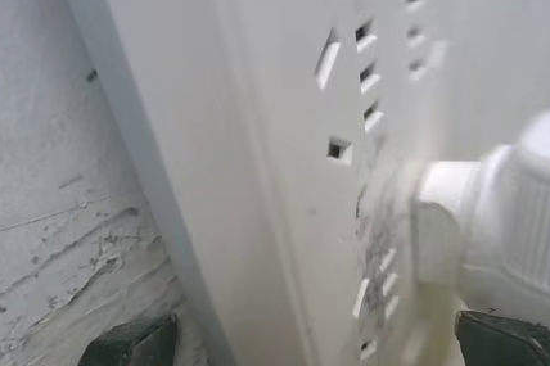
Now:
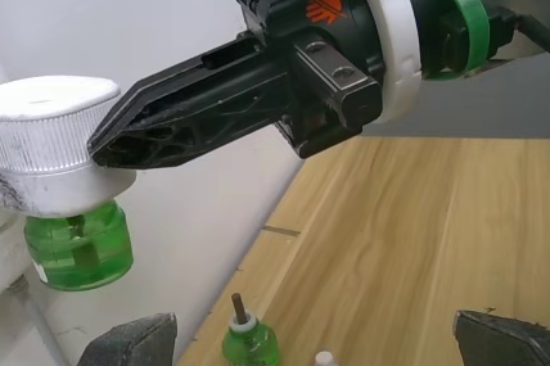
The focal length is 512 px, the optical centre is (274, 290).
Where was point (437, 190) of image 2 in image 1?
out of view
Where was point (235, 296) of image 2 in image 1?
out of view
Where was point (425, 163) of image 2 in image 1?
out of view
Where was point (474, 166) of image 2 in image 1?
out of view
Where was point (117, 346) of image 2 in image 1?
on the gripper
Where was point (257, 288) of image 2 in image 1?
out of view
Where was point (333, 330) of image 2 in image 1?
out of view
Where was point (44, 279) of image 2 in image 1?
out of view
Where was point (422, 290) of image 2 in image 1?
out of view
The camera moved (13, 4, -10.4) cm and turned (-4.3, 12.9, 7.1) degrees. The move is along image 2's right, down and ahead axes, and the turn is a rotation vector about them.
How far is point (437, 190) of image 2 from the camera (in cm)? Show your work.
In image 1: out of view, so can't triangulate
Depth ≈ 55.8 cm
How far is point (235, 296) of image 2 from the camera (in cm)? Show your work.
In image 1: out of view, so can't triangulate
Depth ≈ 37.6 cm
